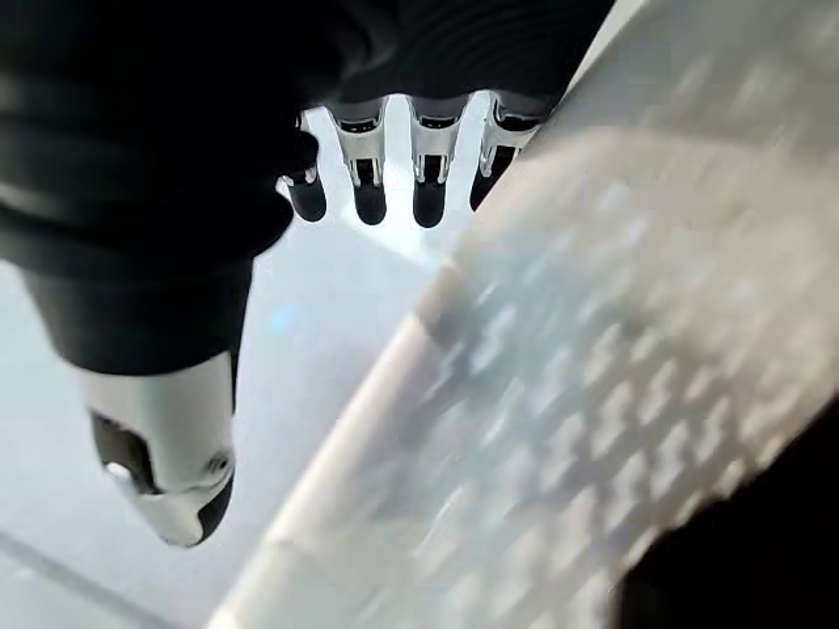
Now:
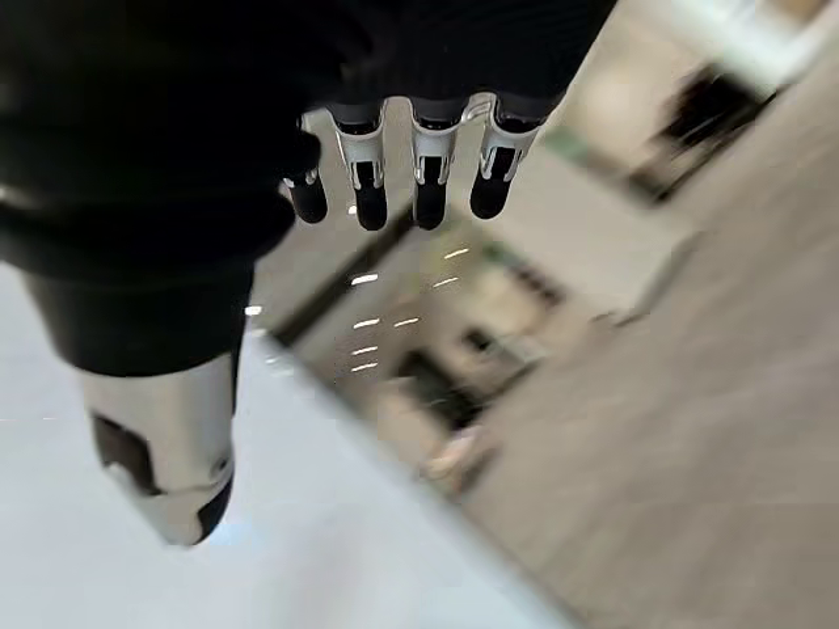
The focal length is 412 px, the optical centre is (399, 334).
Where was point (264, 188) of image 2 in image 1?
on the gripper
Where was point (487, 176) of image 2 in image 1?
on the gripper
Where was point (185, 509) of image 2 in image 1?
on the gripper
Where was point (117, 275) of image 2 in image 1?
on the gripper
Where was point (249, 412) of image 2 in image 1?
hidden
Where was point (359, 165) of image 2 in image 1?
on the gripper
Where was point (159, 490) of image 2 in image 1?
on the gripper
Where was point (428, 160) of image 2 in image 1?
on the gripper
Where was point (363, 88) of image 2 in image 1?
on the gripper
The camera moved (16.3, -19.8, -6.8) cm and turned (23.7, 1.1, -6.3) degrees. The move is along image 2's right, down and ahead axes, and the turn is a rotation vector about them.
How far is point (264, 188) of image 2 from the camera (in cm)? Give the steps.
In image 1: it moves with the camera, so can't triangulate
Depth by eye ≈ 5.3 cm
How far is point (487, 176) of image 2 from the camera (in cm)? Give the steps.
In image 1: it moves with the camera, so can't triangulate
Depth by eye ≈ 15.6 cm
